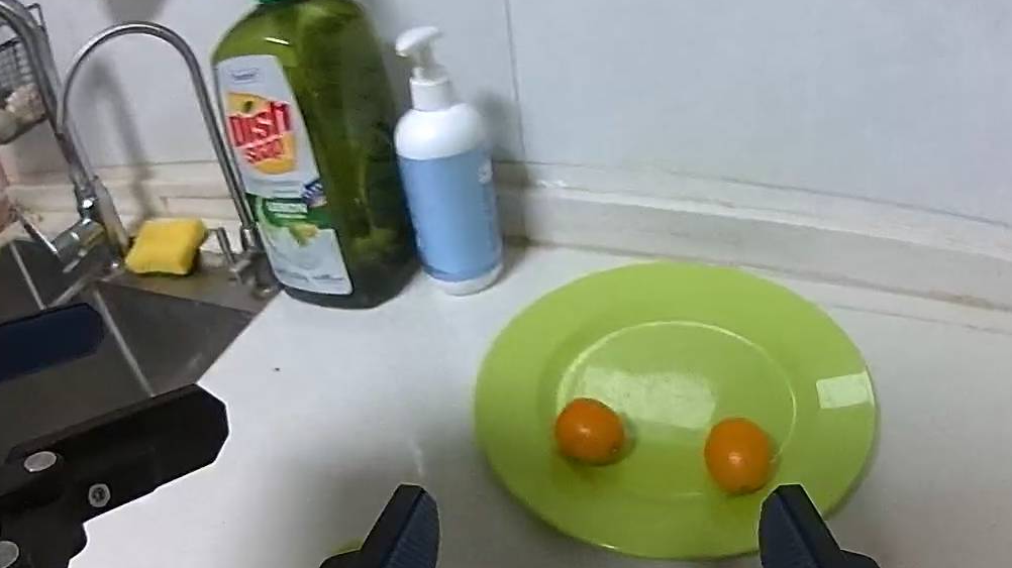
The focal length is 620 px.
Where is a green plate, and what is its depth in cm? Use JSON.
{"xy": [682, 349], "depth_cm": 37.8}
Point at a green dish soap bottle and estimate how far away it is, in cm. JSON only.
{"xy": [306, 99], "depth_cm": 32.9}
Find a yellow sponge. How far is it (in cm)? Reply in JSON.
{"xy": [166, 245], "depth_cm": 51.7}
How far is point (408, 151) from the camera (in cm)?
36.9
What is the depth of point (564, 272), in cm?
45.8
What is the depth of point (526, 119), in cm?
43.9
